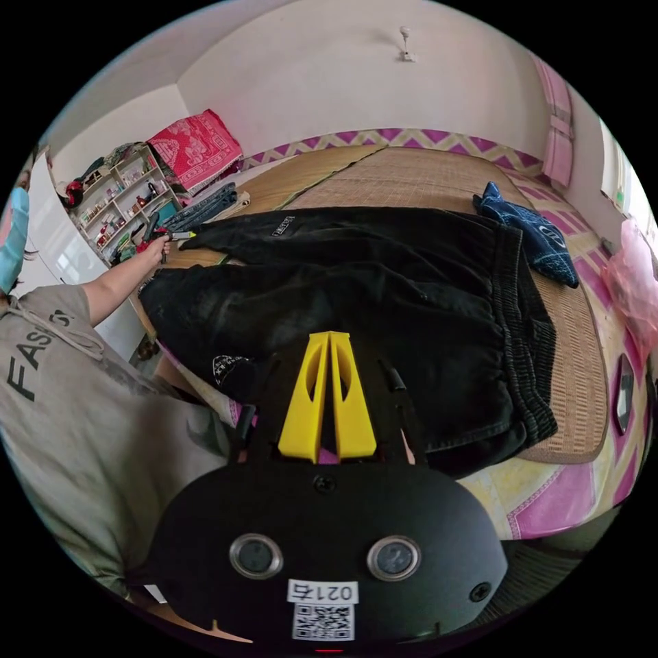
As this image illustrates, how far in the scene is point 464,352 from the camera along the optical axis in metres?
0.233

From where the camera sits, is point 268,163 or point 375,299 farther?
point 268,163

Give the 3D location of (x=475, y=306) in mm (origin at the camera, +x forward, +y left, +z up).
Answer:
(261, -230, 45)

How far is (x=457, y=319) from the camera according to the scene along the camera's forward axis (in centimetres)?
25.2

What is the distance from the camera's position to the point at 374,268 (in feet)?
0.987

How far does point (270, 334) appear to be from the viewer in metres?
0.319

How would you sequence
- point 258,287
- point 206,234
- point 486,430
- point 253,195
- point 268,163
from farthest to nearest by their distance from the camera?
point 268,163
point 253,195
point 206,234
point 258,287
point 486,430

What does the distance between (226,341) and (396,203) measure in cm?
62.9

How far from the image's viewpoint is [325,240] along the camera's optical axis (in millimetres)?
418

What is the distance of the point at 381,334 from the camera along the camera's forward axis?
274mm

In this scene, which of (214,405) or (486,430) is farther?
(214,405)

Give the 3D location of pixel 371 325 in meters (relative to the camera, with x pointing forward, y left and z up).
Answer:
(0.283, -0.059, 0.012)

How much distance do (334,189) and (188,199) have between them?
8.250 feet

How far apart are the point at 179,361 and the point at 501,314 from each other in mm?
638

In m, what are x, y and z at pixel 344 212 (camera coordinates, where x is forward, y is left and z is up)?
(0.493, -0.035, 0.346)

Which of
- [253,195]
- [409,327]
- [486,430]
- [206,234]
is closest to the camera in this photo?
[486,430]

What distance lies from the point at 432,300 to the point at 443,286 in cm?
4.9

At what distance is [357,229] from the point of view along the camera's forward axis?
1.411 ft

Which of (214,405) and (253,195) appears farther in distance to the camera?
(253,195)

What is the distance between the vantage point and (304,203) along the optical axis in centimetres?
65.1

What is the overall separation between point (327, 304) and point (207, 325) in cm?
29.0

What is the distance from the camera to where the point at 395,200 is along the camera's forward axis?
54.7 cm

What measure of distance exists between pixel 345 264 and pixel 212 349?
0.999 feet
